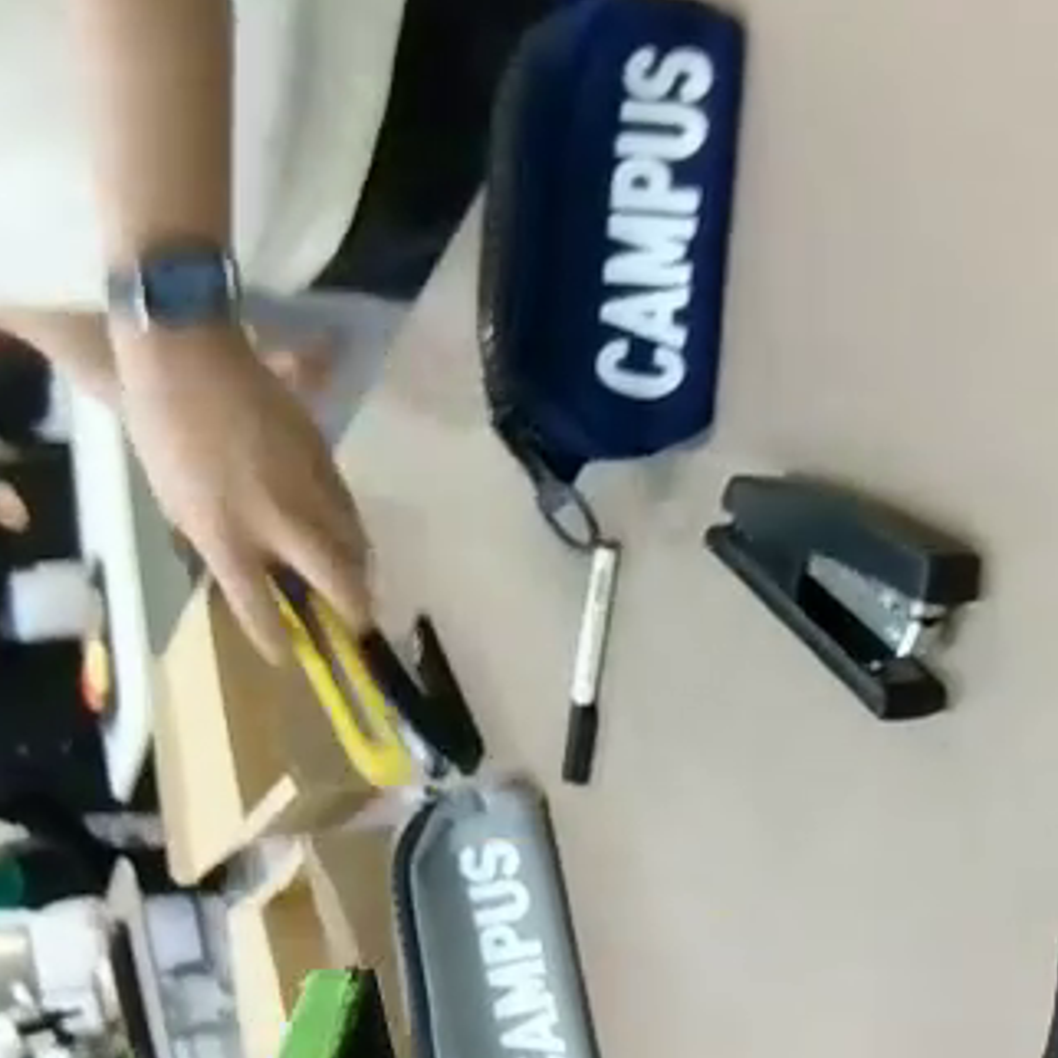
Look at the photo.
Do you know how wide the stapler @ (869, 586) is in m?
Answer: 0.060
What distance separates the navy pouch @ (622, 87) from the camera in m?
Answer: 0.459
